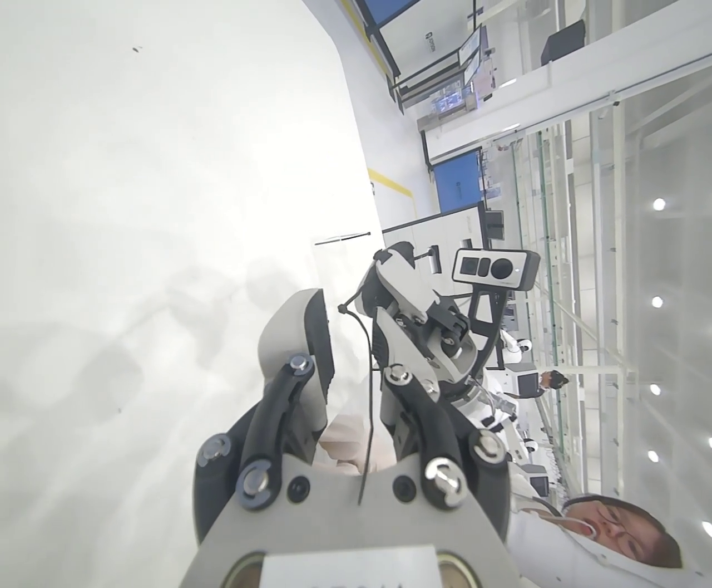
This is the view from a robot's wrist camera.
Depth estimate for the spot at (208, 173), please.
20.9 cm
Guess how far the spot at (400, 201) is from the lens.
258.7 cm
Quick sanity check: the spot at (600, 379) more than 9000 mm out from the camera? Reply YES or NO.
NO
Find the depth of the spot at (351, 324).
38.1 cm
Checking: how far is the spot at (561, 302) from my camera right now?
412.0 cm
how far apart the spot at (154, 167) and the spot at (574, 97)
416.2 cm
